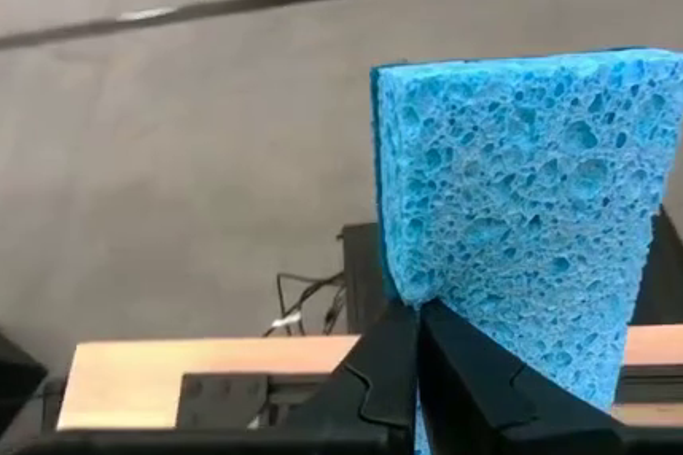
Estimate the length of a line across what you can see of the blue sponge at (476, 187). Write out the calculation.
True span ≈ 6.2 cm
Endpoints: (378, 162), (651, 232)
Apparent span = sqrt((651 - 378)^2 + (232 - 162)^2) = 282 px
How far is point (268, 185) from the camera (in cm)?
147.1
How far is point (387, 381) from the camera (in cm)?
6.8
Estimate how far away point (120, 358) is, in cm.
38.1
